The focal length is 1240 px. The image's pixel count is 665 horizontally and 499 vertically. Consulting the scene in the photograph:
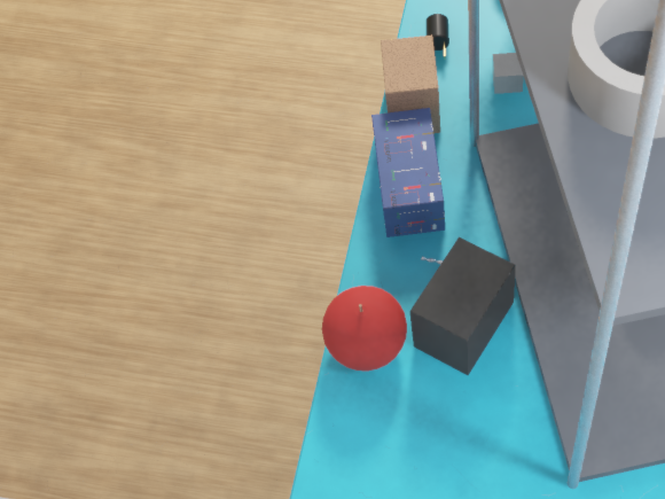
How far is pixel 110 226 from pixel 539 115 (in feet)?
4.063

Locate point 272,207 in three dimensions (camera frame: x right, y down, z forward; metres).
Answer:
(-0.094, -0.066, 1.955)

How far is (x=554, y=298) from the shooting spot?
1.096 metres

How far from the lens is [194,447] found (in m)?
1.775

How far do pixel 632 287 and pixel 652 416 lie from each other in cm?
30.9

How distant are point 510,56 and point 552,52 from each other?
0.360 meters

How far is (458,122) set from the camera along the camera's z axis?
47.68 inches

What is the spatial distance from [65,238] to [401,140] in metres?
0.956

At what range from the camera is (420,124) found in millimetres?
1150

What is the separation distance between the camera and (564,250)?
1.118 metres

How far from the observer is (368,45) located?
6.858 ft

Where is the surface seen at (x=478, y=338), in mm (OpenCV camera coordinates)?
(124, 76, 1051)

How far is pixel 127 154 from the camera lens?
79.99 inches

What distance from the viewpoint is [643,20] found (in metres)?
0.845

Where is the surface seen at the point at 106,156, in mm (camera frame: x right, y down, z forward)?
(-366, -150, 2034)

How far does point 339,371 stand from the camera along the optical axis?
1.097 meters

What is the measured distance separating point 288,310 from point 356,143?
1.015ft
